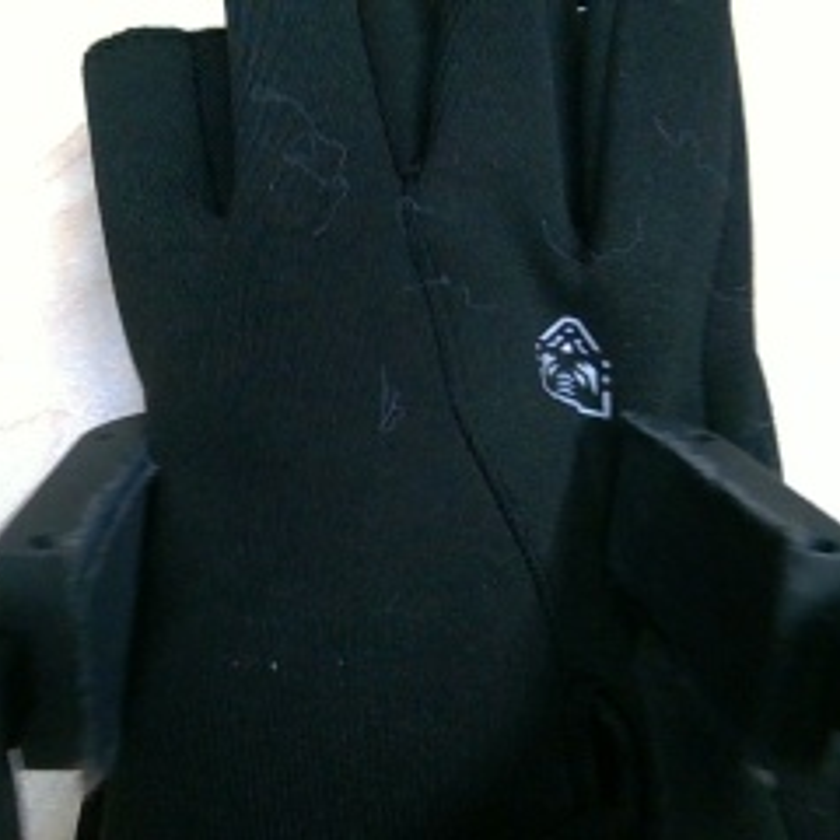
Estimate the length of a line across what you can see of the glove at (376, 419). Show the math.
Actual span ≈ 8.3 cm
Edges: (153, 425), (765, 410)
Span in the image = sqrt((765 - 153)^2 + (425 - 410)^2) = 612 px
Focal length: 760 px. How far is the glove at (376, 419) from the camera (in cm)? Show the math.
Depth = focal length * actual span / span in the image = 760 * 8.3 / 612 = 10.3 cm
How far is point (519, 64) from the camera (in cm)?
11.5
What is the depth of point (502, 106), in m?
0.112
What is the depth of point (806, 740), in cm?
7.3
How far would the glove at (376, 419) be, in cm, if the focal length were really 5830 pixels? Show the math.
Depth = focal length * actual span / span in the image = 5830 * 8.3 / 612 = 79.1 cm
